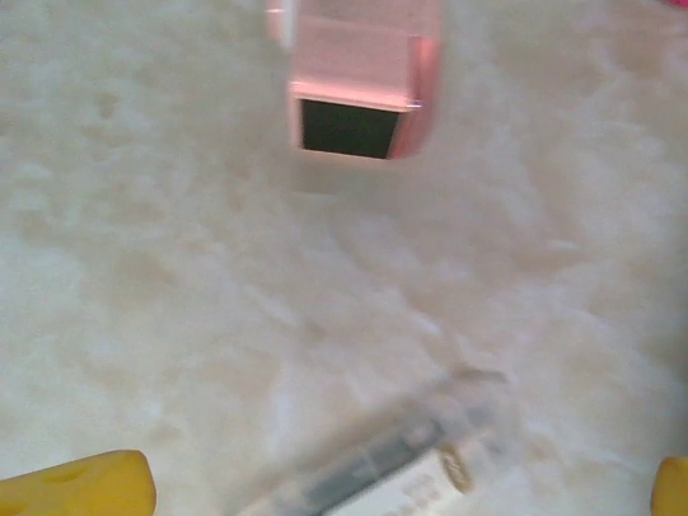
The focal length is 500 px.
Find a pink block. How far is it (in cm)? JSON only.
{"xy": [356, 84], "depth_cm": 20.0}
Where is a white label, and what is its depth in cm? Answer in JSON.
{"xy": [374, 491], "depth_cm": 20.8}
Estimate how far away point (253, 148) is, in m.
0.245
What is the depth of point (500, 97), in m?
0.275
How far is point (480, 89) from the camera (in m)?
0.273
